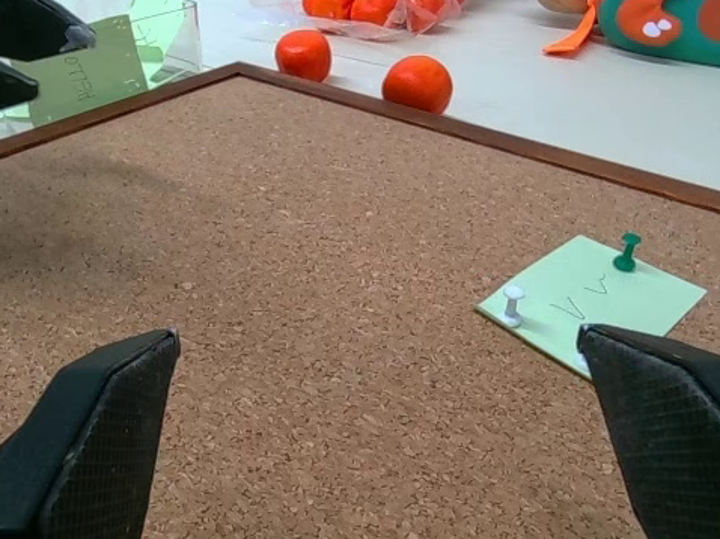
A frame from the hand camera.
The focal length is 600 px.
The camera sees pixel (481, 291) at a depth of 212 mm.
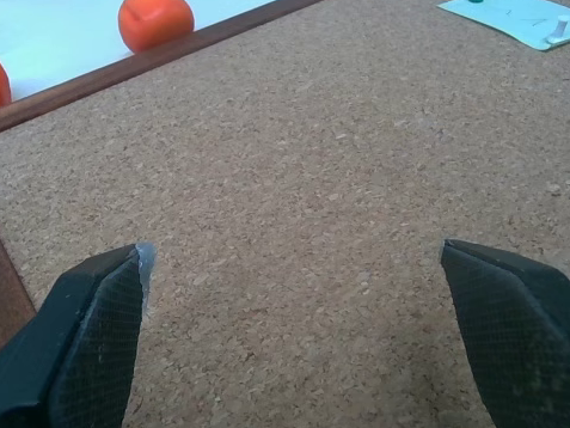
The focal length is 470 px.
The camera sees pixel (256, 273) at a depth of 143 mm.
